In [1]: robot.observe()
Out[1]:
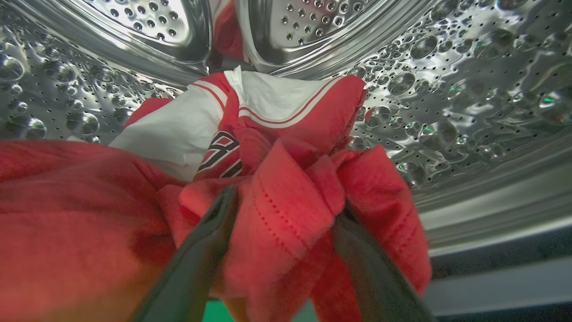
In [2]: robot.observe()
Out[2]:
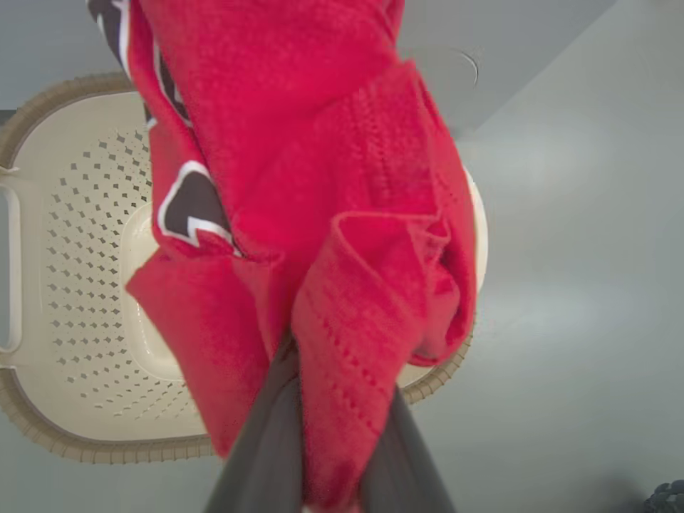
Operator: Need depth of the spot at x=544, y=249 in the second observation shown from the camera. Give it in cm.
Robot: 41.6 cm.
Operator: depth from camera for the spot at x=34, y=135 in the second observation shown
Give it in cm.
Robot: 20.1 cm.
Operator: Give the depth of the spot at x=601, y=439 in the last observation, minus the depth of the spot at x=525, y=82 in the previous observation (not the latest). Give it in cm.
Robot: 21.0 cm.
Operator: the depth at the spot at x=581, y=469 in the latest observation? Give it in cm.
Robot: 36.6 cm.
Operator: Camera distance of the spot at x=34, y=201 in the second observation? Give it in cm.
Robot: 22.1 cm.
